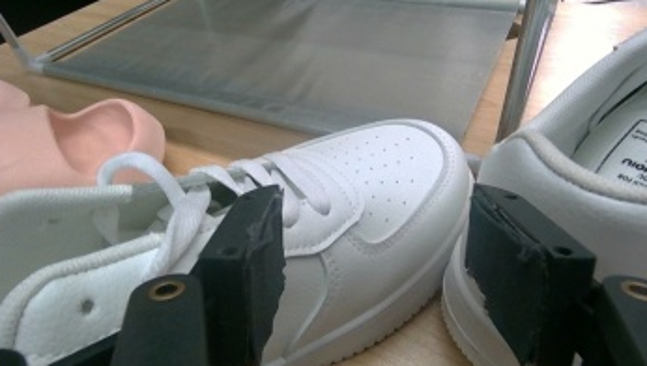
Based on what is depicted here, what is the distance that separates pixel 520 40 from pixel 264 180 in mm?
137

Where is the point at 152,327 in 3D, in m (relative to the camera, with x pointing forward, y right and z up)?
(0.061, -0.026, -0.022)

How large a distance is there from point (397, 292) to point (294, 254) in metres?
0.054

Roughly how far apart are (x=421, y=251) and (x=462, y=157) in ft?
0.175

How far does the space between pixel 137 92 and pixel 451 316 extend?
1.100 feet

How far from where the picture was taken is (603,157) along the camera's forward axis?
0.176 m

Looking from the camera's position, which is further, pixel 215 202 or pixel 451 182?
pixel 451 182

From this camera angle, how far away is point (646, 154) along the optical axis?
0.543 ft

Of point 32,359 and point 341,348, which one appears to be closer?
point 32,359

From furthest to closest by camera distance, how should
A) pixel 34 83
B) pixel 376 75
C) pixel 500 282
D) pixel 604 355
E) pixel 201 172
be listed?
pixel 34 83 → pixel 376 75 → pixel 201 172 → pixel 500 282 → pixel 604 355

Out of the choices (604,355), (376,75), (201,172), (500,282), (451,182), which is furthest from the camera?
(376,75)

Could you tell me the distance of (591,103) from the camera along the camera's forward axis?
0.526 feet

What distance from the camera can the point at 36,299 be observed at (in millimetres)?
94

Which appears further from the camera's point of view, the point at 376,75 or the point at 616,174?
the point at 376,75

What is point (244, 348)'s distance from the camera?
0.250 ft

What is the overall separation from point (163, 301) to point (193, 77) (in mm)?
352

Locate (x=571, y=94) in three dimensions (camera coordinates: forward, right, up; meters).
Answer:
(0.156, 0.098, 0.035)

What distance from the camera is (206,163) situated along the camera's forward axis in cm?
29.3

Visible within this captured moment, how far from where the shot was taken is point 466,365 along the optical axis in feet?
0.552

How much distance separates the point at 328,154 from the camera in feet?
0.602

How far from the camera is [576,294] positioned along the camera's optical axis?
68 mm

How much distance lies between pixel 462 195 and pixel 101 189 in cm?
14.5

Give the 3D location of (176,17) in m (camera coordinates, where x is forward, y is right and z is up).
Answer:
(0.499, -0.176, 0.199)
